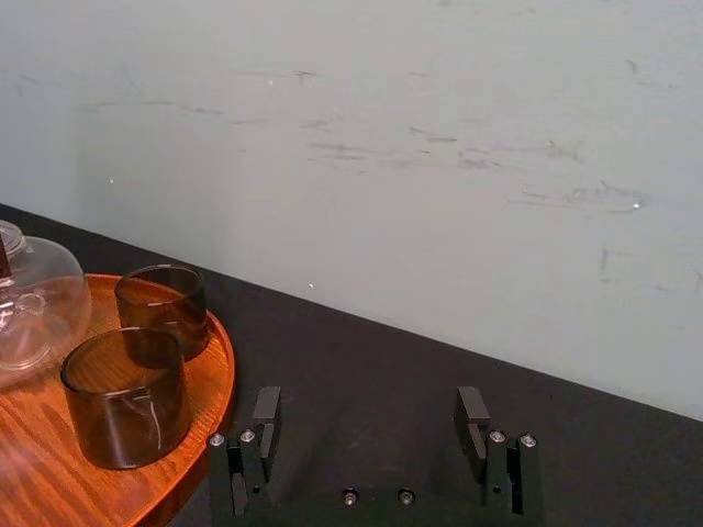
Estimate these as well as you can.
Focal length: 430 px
> Pixel [189, 358] from pixel [570, 225], distance?
A) 60.3 cm
B) 17.3 cm
C) 32.3 cm
D) 9.3 cm
C)
> Pixel [516, 230] from pixel [569, 60], distance?
A) 8.7 cm
B) 12.8 cm
B)
> Pixel [307, 94] from pixel [309, 174], distance?
A) 7.2 cm
B) 4.6 cm
A)
> Of pixel [309, 174] and pixel [516, 230], which has the smaller depth?
A) pixel [516, 230]
B) pixel [309, 174]
A)
